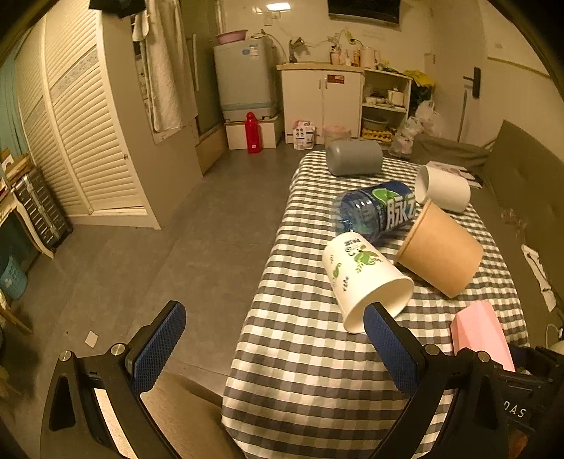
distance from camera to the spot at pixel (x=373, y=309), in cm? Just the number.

9.7

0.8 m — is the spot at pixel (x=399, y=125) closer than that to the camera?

no

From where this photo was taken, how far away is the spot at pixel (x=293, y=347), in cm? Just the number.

17.8

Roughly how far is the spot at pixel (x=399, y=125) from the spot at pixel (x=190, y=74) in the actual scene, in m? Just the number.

1.907

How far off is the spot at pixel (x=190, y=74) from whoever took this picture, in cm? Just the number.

104.5

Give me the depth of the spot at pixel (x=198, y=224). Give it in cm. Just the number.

114.6

